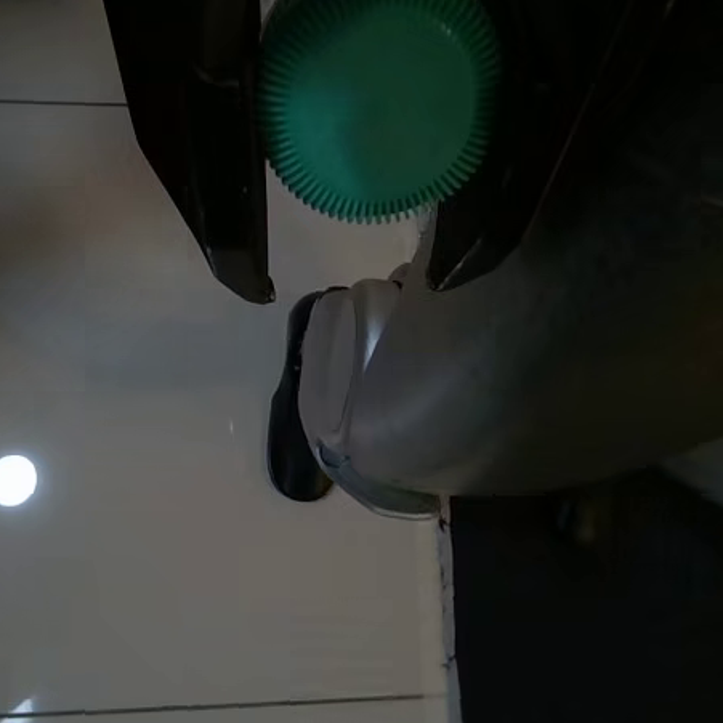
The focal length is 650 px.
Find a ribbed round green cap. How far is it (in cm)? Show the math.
Position in the image: (377, 80)
Opposite edges: (258, 100), (492, 100)
Apparent size = 492 - 258 = 234 px
True size ≈ 2.5 cm
Depth = focal length * true size / apparent size = 650 * 2.5 / 234 = 6.9 cm
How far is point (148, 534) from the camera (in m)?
0.558
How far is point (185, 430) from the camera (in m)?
0.567
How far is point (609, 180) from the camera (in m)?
0.068
